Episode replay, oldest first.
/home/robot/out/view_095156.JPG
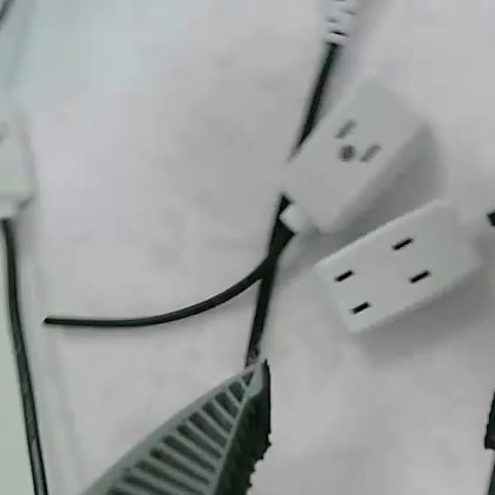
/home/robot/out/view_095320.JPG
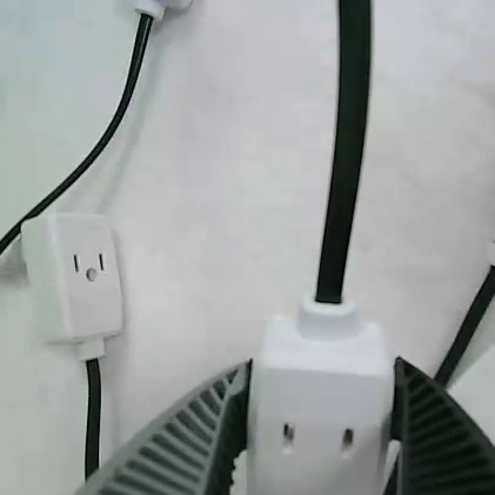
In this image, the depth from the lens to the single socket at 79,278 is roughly 18.5 centimetres.
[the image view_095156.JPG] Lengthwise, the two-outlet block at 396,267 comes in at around 4.7 centimetres.
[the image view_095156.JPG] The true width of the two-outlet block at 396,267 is 2.7 centimetres.
